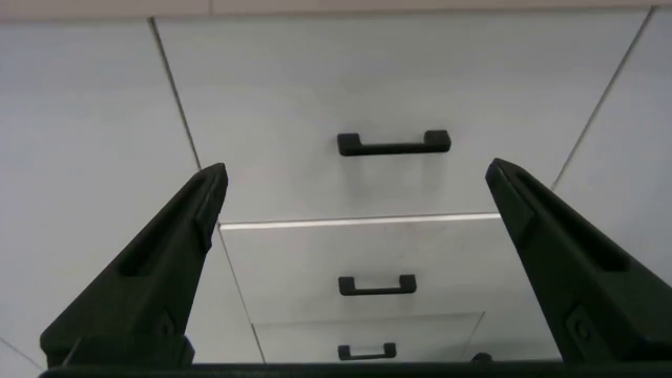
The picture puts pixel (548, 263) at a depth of 96 mm.
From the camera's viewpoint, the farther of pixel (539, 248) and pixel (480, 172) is pixel (480, 172).
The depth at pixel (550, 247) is 95 mm.
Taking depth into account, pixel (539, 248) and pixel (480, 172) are 276 mm apart.
